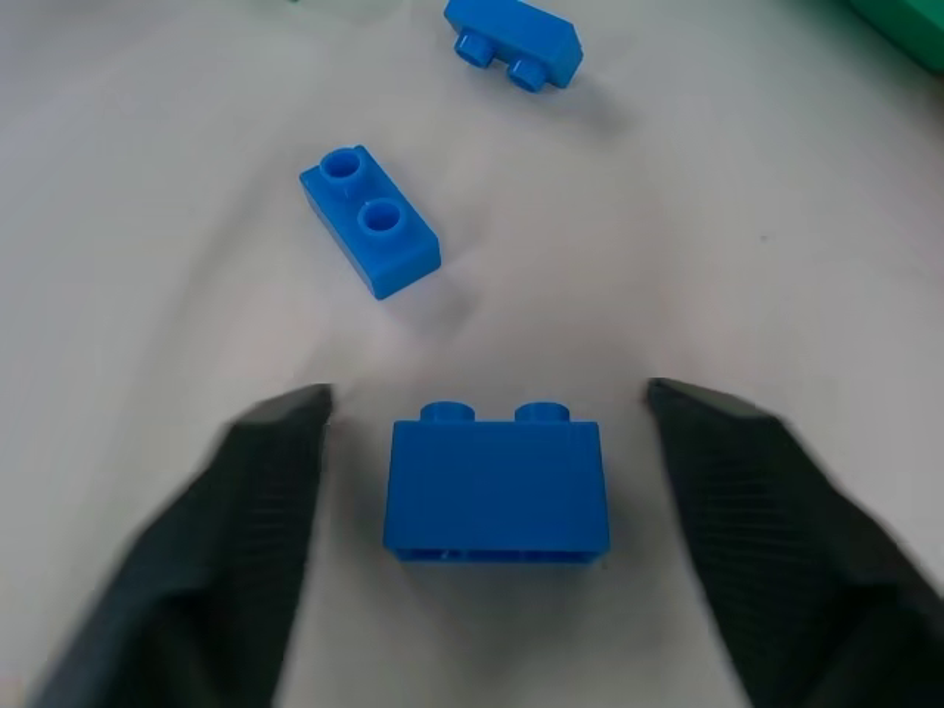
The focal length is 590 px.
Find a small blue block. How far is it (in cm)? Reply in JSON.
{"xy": [381, 235], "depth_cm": 11.4}
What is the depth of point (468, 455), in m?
0.090
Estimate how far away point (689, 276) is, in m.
0.119
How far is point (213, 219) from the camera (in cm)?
13.4
